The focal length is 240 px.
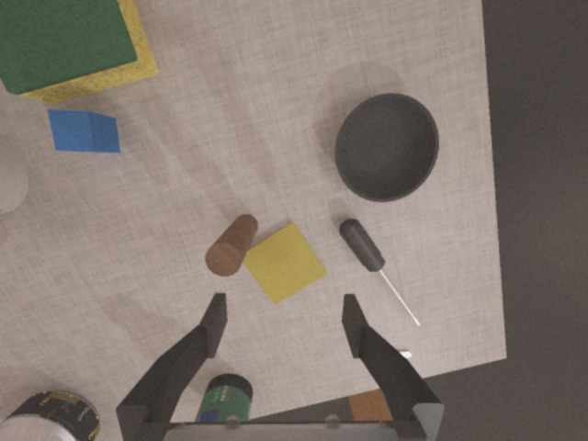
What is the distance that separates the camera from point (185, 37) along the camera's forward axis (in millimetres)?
181

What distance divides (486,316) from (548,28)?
1467 millimetres

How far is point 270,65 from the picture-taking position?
0.611ft

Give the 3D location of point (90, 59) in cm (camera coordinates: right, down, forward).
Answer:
(-13.3, -10.5, 15.4)

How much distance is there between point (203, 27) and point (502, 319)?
0.386 meters

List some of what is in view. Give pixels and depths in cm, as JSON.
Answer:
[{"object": "tile", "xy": [284, 264], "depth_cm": 22.3}, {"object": "cylinder", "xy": [231, 246], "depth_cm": 14.0}, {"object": "block", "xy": [84, 131], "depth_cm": 17.0}, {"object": "bowl", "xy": [387, 147], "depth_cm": 19.9}, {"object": "can", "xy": [51, 419], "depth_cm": 23.2}, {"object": "sponge", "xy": [71, 47], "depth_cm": 15.2}]

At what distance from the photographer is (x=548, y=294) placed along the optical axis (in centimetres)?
131.2

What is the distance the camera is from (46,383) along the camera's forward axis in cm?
25.7

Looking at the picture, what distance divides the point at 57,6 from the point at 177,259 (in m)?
0.190

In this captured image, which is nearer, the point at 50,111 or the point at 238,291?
the point at 50,111

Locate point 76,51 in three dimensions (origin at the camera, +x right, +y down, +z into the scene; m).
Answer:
(-0.140, -0.109, 0.153)

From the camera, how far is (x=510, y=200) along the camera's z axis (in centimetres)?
117.7

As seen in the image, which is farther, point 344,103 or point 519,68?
point 519,68

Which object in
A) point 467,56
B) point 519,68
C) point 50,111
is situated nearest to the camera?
point 50,111

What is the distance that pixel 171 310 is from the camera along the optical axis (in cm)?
23.8

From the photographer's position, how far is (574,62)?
3.386 ft

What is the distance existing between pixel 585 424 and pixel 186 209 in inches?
109.11

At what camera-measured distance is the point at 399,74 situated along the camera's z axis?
190mm
